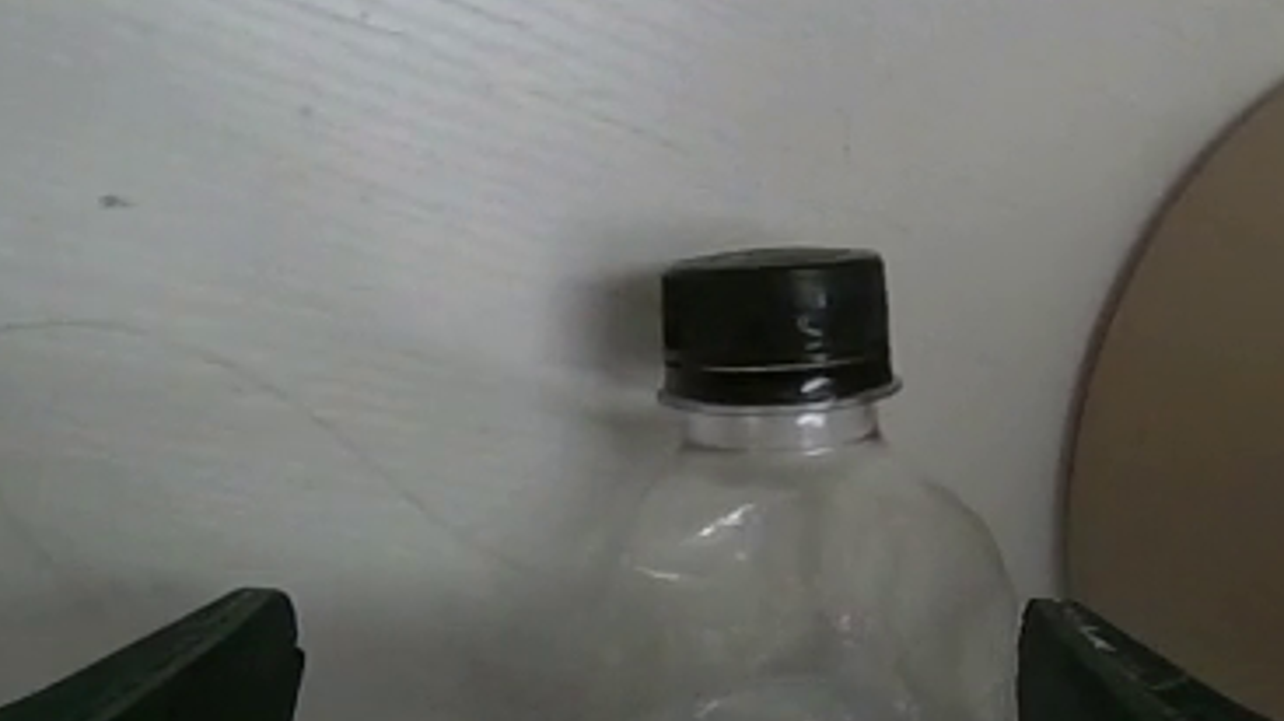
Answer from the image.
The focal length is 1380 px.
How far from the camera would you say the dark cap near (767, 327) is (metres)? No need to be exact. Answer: 0.17 metres.
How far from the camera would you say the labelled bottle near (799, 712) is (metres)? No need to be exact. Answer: 0.17 metres.
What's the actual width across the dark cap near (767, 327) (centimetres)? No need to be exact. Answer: 2 centimetres.
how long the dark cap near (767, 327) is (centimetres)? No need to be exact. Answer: 3 centimetres.
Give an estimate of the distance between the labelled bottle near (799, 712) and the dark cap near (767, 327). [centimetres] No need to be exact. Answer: 5 centimetres.
